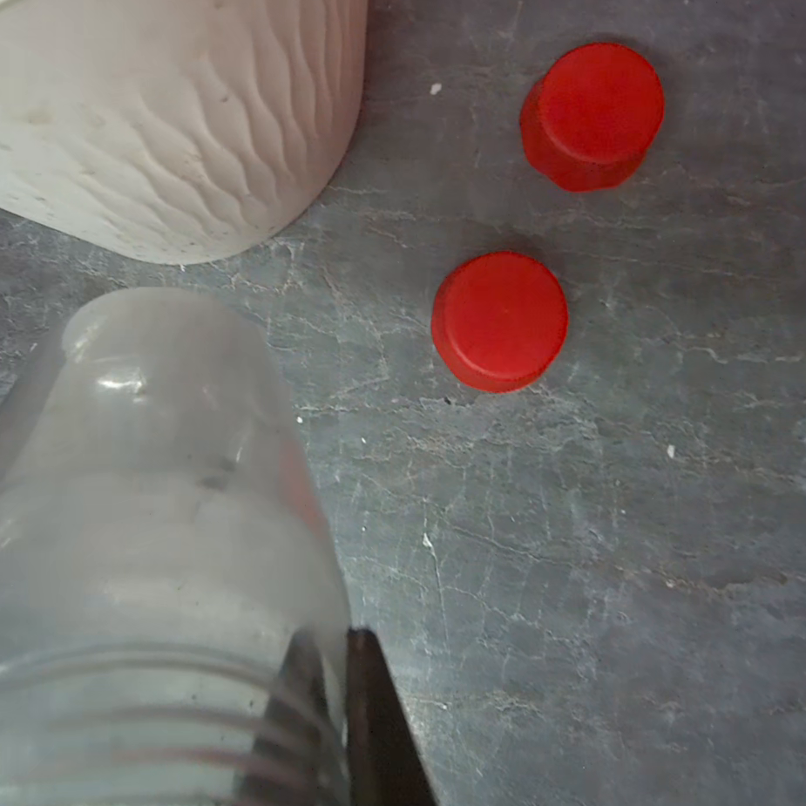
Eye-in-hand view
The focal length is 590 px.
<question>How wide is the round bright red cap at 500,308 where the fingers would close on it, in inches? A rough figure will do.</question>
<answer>Best guess: 3 inches.</answer>
